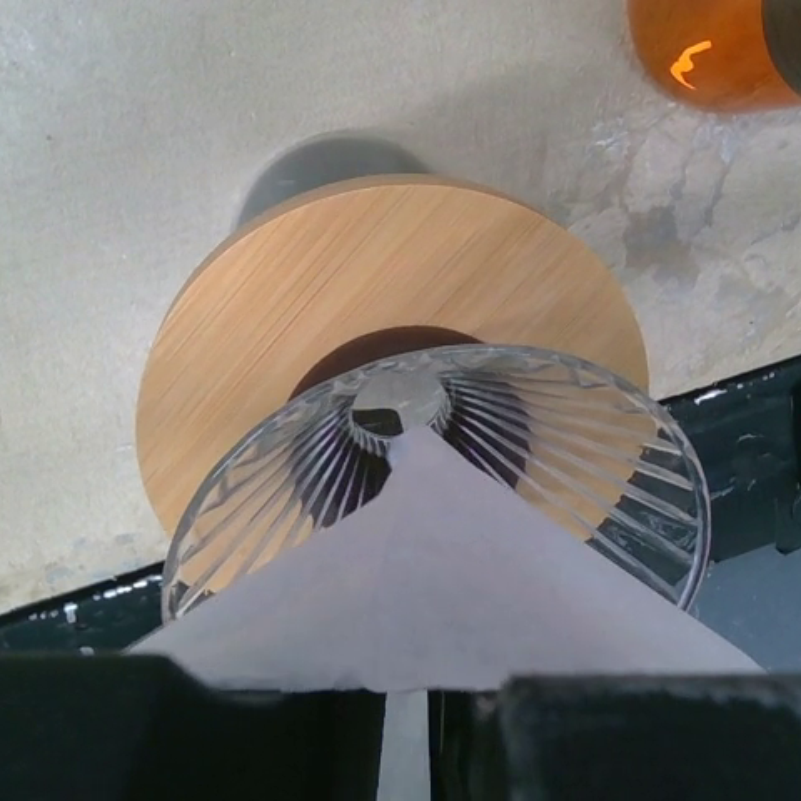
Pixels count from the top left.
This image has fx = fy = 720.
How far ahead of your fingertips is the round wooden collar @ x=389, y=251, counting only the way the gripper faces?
Approximately 0.040 m
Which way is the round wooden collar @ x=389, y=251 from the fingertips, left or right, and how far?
0.007 m left
